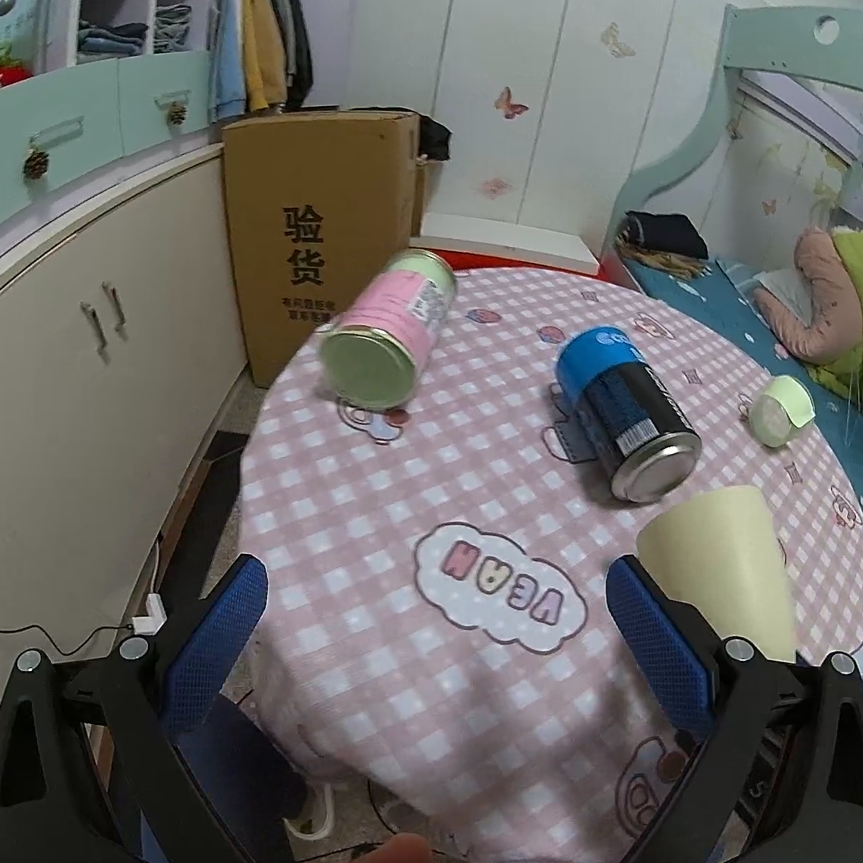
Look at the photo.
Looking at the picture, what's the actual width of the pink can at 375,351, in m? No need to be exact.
Probably around 0.06 meters.
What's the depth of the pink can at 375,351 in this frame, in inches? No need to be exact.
10 inches or so.
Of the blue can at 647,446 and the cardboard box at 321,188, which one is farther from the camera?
The more distant is the cardboard box.
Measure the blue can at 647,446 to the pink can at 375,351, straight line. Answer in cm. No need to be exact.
Close to 17 centimeters.
